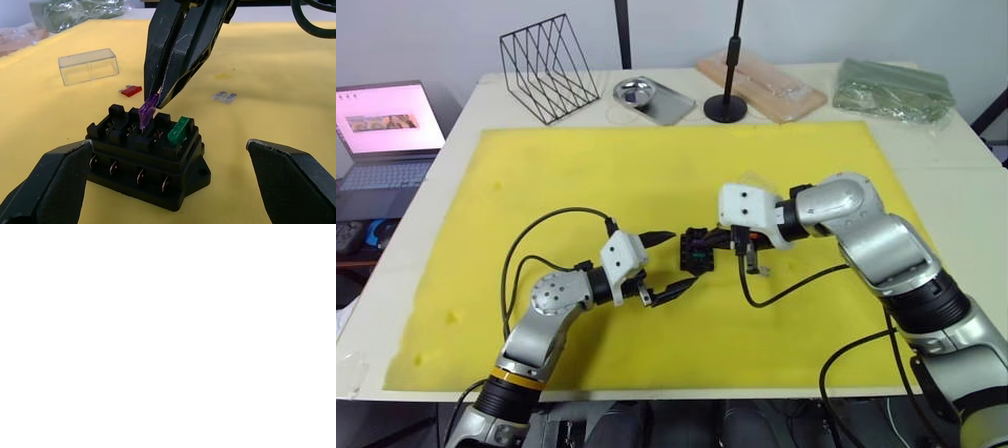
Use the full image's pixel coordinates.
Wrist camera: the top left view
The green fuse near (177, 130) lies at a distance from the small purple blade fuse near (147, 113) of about 2.1 centimetres.
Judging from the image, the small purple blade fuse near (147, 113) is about 2.1 centimetres long.
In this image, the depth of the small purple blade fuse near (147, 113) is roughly 13.3 centimetres.
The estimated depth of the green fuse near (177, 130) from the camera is 12.4 centimetres.
